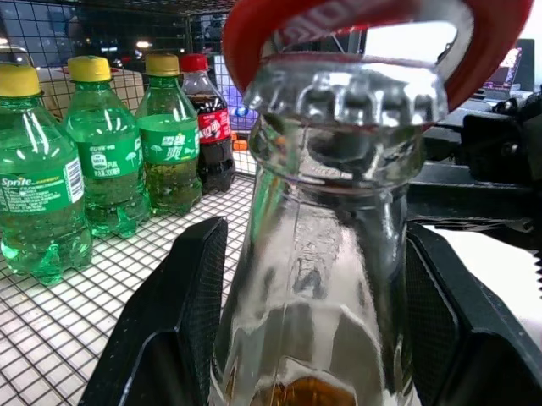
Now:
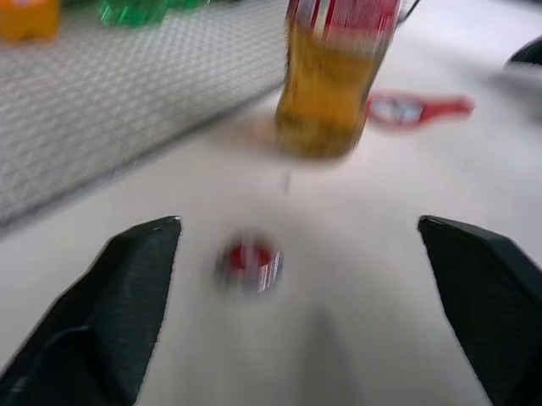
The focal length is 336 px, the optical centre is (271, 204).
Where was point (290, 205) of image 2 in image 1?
out of view
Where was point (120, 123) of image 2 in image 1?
out of view
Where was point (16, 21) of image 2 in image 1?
out of view
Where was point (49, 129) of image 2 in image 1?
out of view
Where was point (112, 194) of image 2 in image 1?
out of view
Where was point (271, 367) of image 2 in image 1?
out of view
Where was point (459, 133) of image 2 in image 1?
out of view
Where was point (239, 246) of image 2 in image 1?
out of view
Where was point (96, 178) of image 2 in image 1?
out of view
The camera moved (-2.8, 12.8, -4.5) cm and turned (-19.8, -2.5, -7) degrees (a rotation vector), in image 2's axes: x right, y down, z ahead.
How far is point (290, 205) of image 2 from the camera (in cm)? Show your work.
In image 1: out of view, so can't triangulate
Depth by eye ≈ 16.7 cm
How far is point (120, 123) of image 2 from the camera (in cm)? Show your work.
In image 1: out of view, so can't triangulate
Depth by eye ≈ 20.0 cm
